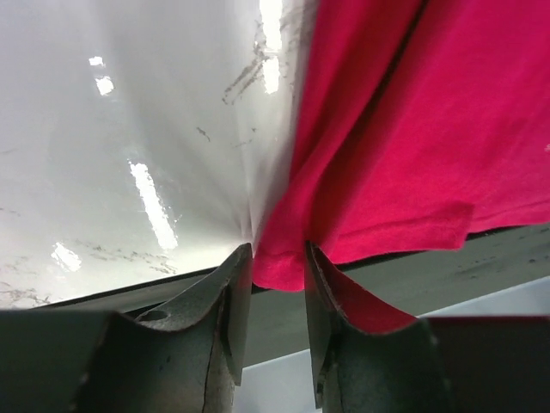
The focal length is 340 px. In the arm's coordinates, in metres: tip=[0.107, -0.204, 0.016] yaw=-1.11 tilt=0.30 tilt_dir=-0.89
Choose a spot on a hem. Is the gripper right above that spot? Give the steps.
Hem: pixel (277, 268)
Where the gripper would land: (274, 245)
Error right in the picture ≈ 0.000 m
Error up in the picture ≈ -0.015 m
Picture right, in the arm's axes = (cos(yaw), sin(yaw)) = (cos(-1.11), sin(-1.11)) = (0.445, -0.896)
Picture up, in the arm's axes = (-sin(yaw), cos(yaw)) = (0.896, 0.445)
Move = error right * picture right + error up * picture up = 0.000 * (0.445, -0.896) + (-0.015) * (0.896, 0.445) = (-0.013, -0.007) m
New position = tip + move = (0.107, -0.204) + (-0.013, -0.007) = (0.094, -0.211) m
Distance to move = sqrt((-0.013)^2 + (-0.007)^2) = 0.015 m
Lined up (within 0.02 m)? 0.015 < 0.02, so yes
